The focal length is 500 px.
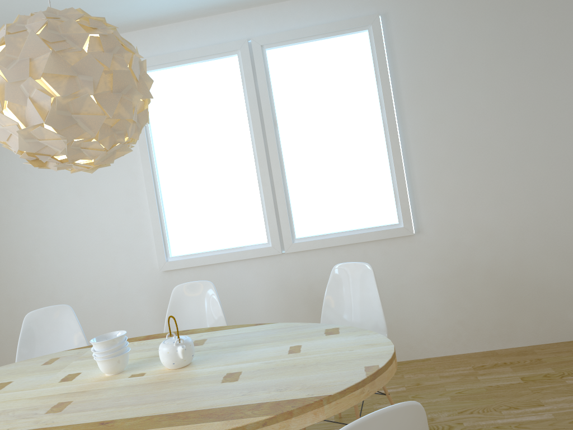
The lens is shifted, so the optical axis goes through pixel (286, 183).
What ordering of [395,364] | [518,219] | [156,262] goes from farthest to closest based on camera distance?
1. [156,262]
2. [518,219]
3. [395,364]

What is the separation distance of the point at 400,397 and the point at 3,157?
11.0ft

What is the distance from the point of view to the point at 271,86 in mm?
3586

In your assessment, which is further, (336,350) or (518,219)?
(518,219)

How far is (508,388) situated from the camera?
2.93 m

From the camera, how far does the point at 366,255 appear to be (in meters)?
3.58

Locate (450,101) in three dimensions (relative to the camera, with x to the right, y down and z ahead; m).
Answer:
(1.16, -0.58, 3.50)

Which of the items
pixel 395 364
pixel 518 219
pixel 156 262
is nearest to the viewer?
pixel 395 364

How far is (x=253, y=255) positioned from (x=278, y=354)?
1604 millimetres

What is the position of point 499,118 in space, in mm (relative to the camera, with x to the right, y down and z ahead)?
(1494, -457, 3467)

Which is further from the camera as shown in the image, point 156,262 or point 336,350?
point 156,262

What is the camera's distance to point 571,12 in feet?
11.2

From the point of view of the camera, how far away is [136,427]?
1.57 metres

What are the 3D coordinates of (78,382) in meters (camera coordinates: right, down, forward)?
(-0.87, 0.83, 2.07)

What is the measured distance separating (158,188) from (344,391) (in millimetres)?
2453

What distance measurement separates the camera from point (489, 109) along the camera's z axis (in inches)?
137

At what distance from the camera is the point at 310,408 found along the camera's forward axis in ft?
5.07

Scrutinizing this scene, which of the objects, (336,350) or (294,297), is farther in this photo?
(294,297)

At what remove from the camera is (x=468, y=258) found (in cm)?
351

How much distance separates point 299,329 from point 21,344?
1.70 m

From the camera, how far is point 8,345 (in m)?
3.87

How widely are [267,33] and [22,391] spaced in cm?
267

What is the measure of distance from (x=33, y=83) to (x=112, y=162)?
47cm
